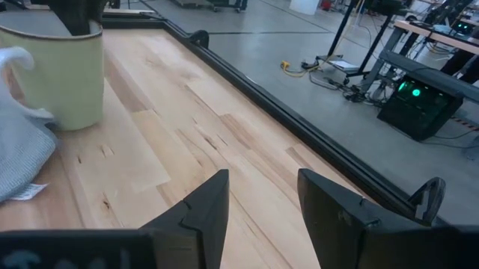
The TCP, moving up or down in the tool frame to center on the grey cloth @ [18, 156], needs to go 57mm down.
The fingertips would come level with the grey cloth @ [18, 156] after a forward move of 140mm.
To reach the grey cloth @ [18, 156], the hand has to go left.
